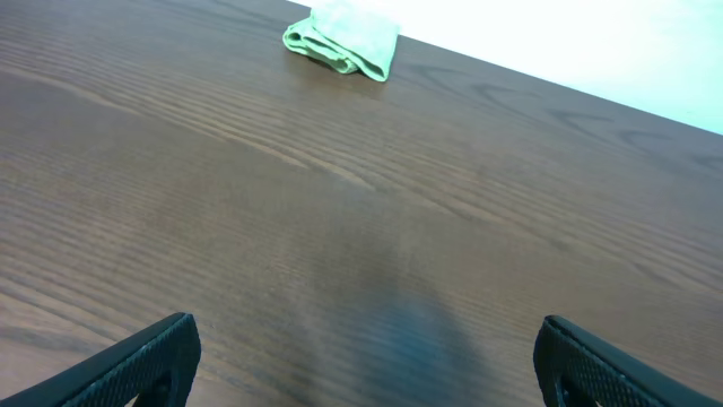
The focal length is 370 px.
> The point at (106, 286) is how far from the camera, in mm?
221 millimeters.
> Checking: how far is the point at (50, 39) from my camera right now, in mm?
380 millimeters.
> What distance separates the point at (525, 322) from the camera, in mm?
262 millimeters.
